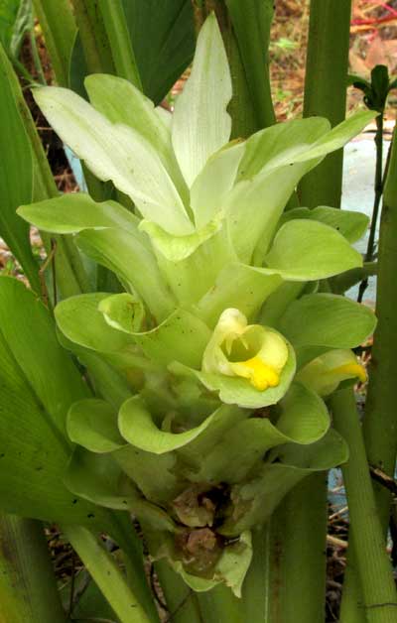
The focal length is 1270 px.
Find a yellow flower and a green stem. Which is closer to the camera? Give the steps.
Yellow flower: pixel (245, 351), depth ≈ 38.7 cm
Green stem: pixel (375, 201), depth ≈ 58.7 cm
Compare the depths: 38.7 < 58.7
Closer to the camera: yellow flower
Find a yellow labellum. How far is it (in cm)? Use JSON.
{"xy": [257, 373], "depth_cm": 35.9}
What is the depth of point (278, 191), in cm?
38.5
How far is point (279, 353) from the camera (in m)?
0.367
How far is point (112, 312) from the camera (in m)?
0.374
